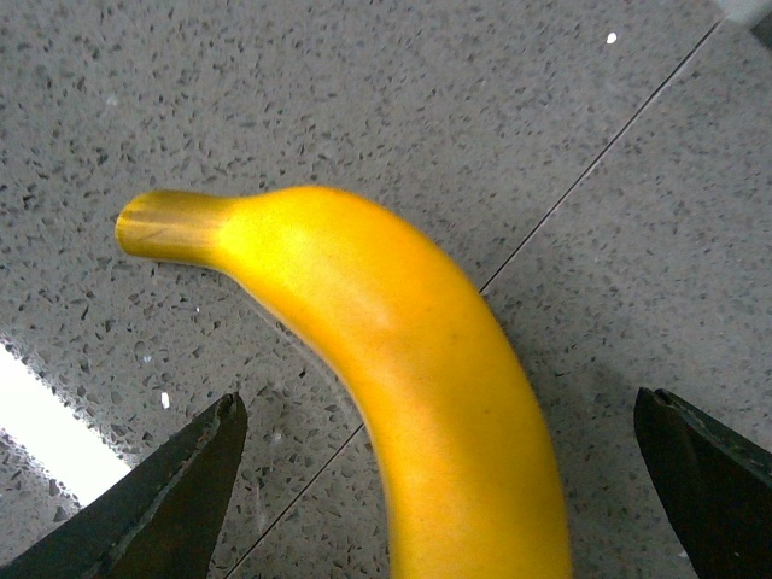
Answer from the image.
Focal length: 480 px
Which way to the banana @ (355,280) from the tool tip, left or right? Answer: Pretty sure it's left.
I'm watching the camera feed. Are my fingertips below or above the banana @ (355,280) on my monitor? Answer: The fingertips appear below the banana @ (355,280) in the picture.
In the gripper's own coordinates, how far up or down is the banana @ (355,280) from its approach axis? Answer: Go 2.4 cm up.
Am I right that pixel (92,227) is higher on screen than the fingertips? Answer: Yes.
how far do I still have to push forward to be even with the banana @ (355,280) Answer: Roughly 1.0 cm ahead of the tips.
